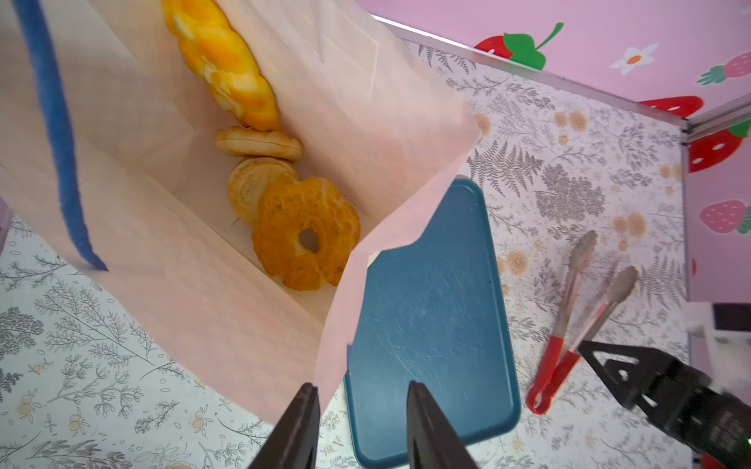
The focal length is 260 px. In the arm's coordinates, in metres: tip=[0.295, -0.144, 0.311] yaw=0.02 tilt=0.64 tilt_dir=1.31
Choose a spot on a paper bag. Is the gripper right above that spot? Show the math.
Paper bag: pixel (384, 127)
Where the gripper would land: (326, 311)
Offset right in the picture ≈ 0.027 m
Offset up in the picture ≈ 0.138 m
Picture right, in the arm's axes = (cos(yaw), sin(yaw)) = (cos(0.02), sin(0.02)) = (1.000, 0.020)
Picture up, in the arm's axes = (-sin(yaw), cos(yaw)) = (-0.020, 1.000)
Move = offset right × picture right + offset up × picture up = 0.027 × (1.000, 0.020) + 0.138 × (-0.020, 1.000) = (0.024, 0.139) m
Target = tip + move = (0.295, -0.144) + (0.024, 0.139) = (0.319, -0.005) m
Distance to move = √(0.024² + 0.139²) = 0.141 m
Lined up (within 0.02 m)? 0.141 ≥ 0.02, so no
